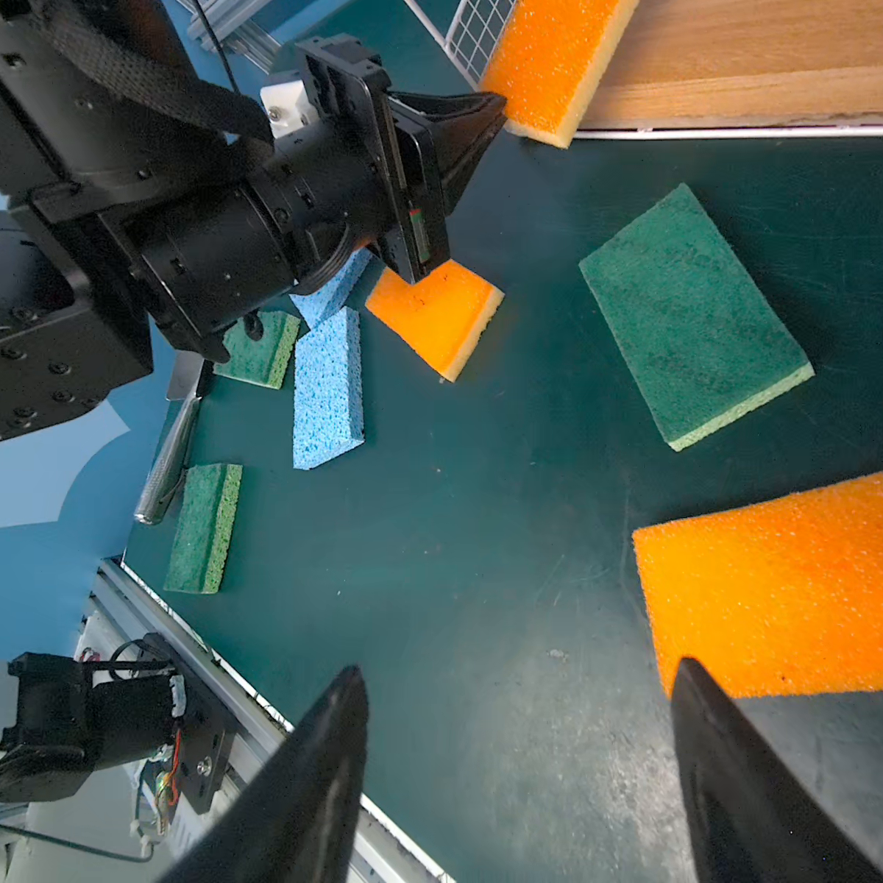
Query: Longest side of the green sponge at (713, 354) — how long? Use centimeters. Just the number.
Result: 11.9
